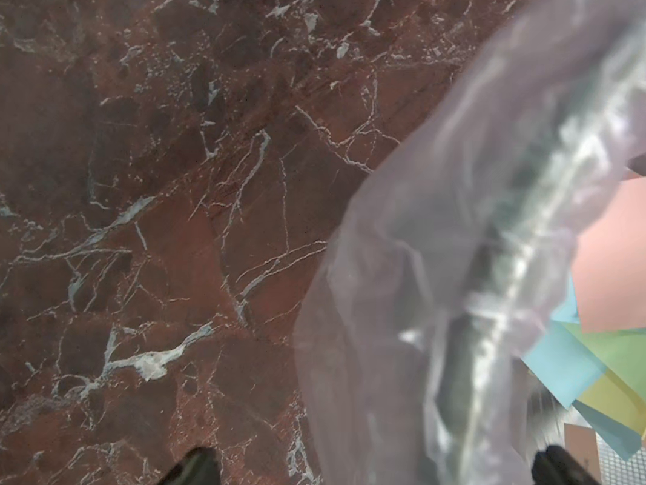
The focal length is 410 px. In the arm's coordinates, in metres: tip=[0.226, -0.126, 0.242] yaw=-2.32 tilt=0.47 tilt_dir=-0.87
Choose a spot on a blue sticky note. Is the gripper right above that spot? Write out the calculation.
Blue sticky note: pixel (567, 368)
Where the gripper would land: (358, 297)
Error right in the image: about 0.124 m
Error up in the image: about -0.027 m
Image right, in the arm's axes = (cos(yaw), sin(yaw)) = (cos(-2.32), sin(-2.32)) = (-0.681, -0.732)
Image up, in the arm's axes = (-sin(yaw), cos(yaw)) = (0.732, -0.681)
Move = error right * image right + error up * image up = 0.124 * (-0.681, -0.732) + (-0.027) * (0.732, -0.681) = (-0.104, -0.072) m
Goal = tip + move = (0.226, -0.126) + (-0.104, -0.072) = (0.122, -0.198) m
Distance to move = sqrt((-0.104)^2 + (-0.072)^2) = 0.126 m
Lined up (within 0.02 m)? 0.126 >= 0.02, so no
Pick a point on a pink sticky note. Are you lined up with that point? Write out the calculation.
Pink sticky note: pixel (628, 270)
Where the gripper would land: (358, 297)
Error right in the image: about 0.145 m
Error up in the image: about 0.030 m
Image right, in the arm's axes = (cos(yaw), sin(yaw)) = (cos(-2.32), sin(-2.32)) = (-0.681, -0.732)
Image up, in the arm's axes = (-sin(yaw), cos(yaw)) = (0.732, -0.681)
Move = error right * image right + error up * image up = 0.145 * (-0.681, -0.732) + 0.030 * (0.732, -0.681) = (-0.077, -0.127) m
Goal = tip + move = (0.226, -0.126) + (-0.077, -0.127) = (0.149, -0.253) m
Distance to move = sqrt((-0.077)^2 + (-0.127)^2) = 0.149 m
Lined up (within 0.02 m)? 0.149 >= 0.02, so no
